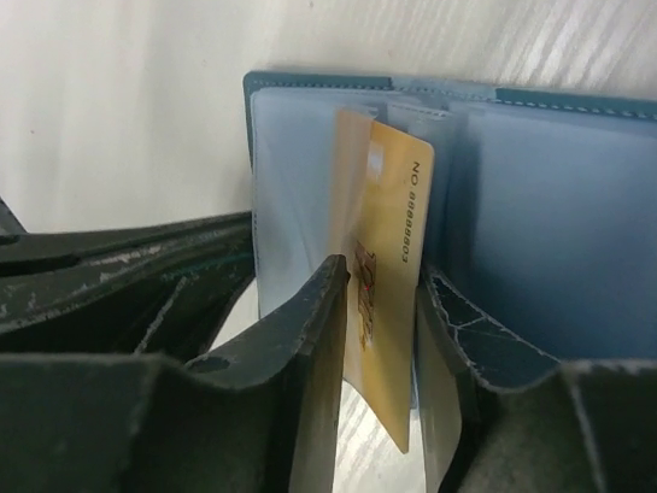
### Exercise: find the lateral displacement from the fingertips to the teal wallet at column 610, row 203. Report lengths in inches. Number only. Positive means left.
-2.0

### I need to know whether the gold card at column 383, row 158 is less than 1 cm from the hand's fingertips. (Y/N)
N

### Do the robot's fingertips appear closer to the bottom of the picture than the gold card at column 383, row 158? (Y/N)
Y

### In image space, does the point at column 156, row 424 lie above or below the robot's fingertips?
below

